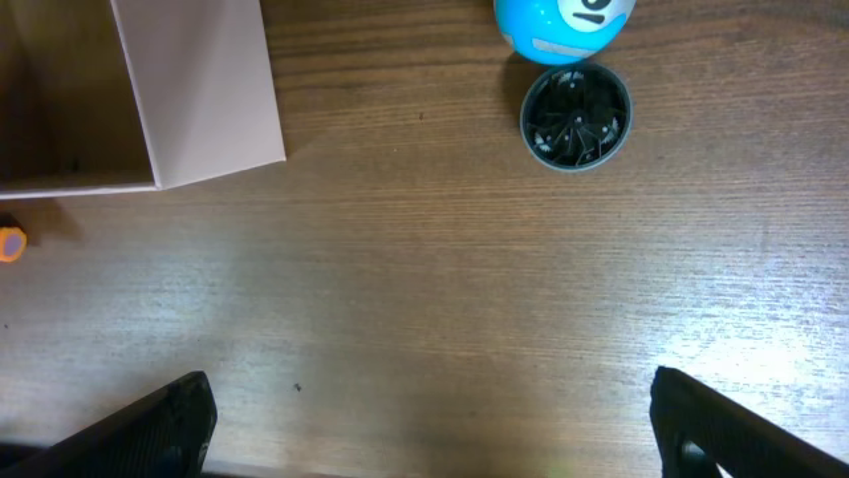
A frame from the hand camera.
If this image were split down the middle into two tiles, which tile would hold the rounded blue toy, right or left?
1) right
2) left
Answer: 1) right
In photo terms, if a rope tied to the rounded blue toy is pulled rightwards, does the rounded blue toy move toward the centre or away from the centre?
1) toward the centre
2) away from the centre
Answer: 2) away from the centre
